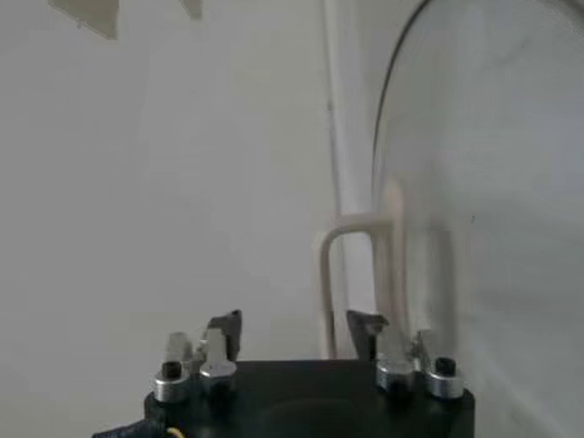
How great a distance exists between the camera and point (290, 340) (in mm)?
593

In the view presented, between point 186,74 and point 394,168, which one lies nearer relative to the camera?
point 394,168

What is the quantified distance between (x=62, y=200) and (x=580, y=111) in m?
0.584

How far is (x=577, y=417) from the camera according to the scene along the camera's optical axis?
14.0 centimetres

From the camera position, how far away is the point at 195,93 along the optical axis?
1.775 ft

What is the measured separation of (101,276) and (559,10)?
57.9 cm

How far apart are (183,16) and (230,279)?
0.352 m

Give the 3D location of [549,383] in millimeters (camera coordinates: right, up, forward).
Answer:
(94, -60, 152)

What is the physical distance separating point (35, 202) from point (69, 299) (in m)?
0.143

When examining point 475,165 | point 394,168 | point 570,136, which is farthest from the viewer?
point 394,168

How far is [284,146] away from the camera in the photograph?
55.6 cm

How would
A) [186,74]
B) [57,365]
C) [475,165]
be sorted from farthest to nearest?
[57,365], [186,74], [475,165]

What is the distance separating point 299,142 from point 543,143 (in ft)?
1.405

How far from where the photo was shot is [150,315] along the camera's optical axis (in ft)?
1.896

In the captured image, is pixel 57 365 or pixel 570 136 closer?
pixel 570 136

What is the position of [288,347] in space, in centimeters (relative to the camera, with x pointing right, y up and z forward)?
(-0.6, -18.5, 59.4)

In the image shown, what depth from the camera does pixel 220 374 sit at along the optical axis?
152 millimetres

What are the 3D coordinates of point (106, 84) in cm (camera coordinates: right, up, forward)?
(-24.5, 17.7, 53.3)

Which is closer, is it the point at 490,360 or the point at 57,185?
the point at 490,360

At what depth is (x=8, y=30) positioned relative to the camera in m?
0.515

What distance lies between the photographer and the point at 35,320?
571 mm

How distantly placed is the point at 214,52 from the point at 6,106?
0.933 ft

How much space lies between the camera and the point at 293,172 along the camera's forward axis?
56.1 cm
